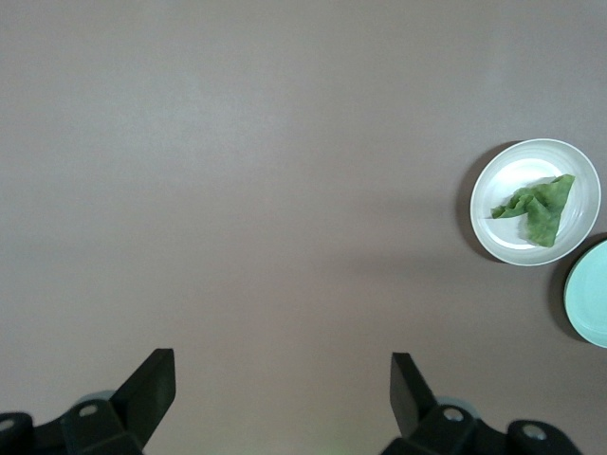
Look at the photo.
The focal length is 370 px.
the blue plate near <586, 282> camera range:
60.1 cm
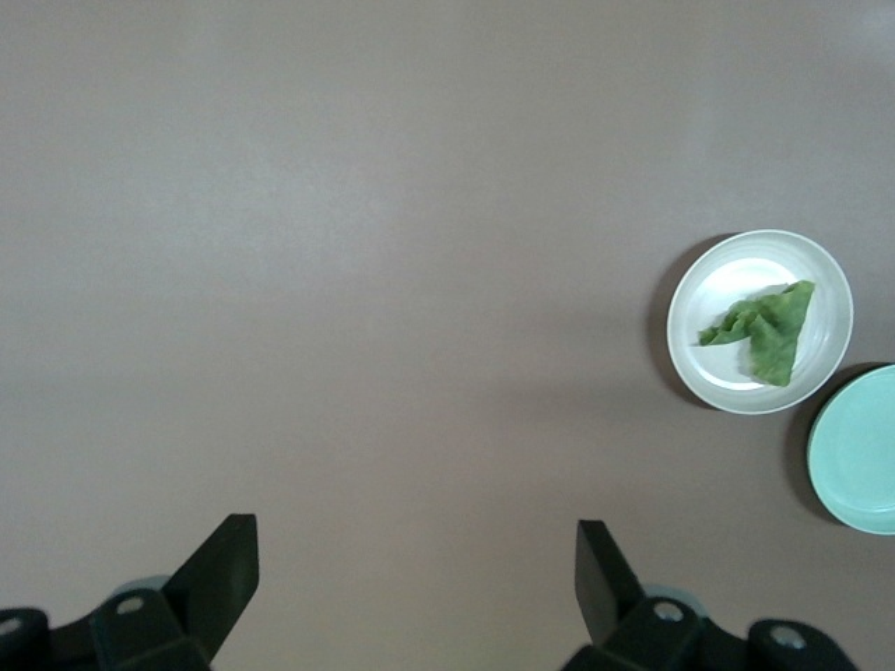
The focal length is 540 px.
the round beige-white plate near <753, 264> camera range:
57.6 cm
